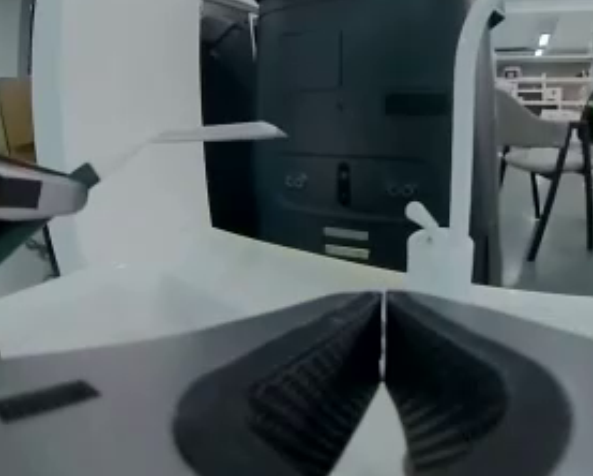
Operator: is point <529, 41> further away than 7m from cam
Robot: No.
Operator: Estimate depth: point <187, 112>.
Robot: Roughly 0.541m.
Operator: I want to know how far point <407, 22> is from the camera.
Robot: Roughly 0.449m.
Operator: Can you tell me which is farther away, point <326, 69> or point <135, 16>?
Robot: Point <326, 69>.
